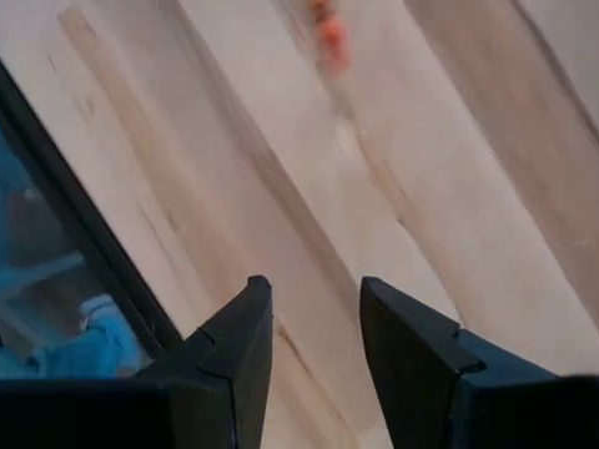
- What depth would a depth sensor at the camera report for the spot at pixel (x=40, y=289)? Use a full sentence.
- Seen from the camera, the spot at pixel (x=40, y=289) lies at a depth of 0.962 m.
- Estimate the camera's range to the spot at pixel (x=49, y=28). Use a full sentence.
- The spot at pixel (x=49, y=28) has a depth from the camera of 0.200 m.
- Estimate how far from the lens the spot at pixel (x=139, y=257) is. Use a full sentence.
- From where the picture was taken, the spot at pixel (x=139, y=257) is about 0.213 m away.
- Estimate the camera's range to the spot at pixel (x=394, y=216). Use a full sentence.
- In camera coordinates, the spot at pixel (x=394, y=216) has a depth of 0.201 m.
